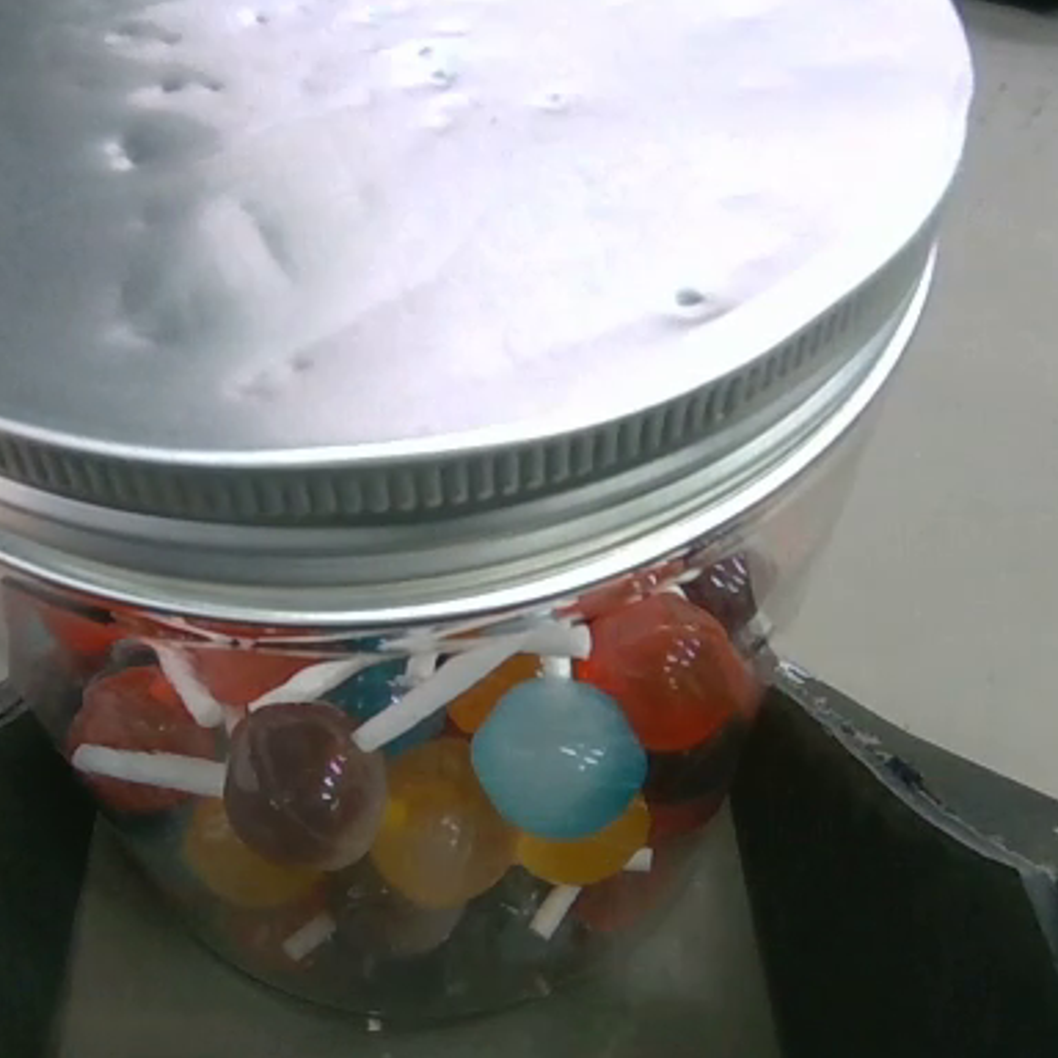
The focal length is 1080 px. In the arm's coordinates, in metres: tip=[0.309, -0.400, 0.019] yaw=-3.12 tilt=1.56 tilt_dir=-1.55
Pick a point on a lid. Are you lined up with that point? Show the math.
Lid: at (276, 219)
Spot straight below the gripper: (412, 674)
Gap right in the image ~ 0.000 m
Gap up in the image ~ -0.027 m, after correcting for the viewing angle (in raw pixels, the point is above the landing spot)
Image right, in the arm's axes = (cos(yaw), sin(yaw)) = (cos(-3.12), sin(-3.12)) = (-1.000, -0.022)
Image up, in the arm's axes = (-sin(yaw), cos(yaw)) = (0.022, -1.000)
Move = gap right * image right + gap up * image up = 0.000 * (-1.000, -0.022) + (-0.027) * (0.022, -1.000) = (-0.001, 0.027) m
New position = tip + move = (0.309, -0.400) + (-0.001, 0.027) = (0.308, -0.373) m
Length of the move = sqrt((-0.001)**2 + 0.027**2) = 0.027 m
Lined up (within 0.02 m)? 0.027 >= 0.02, so no
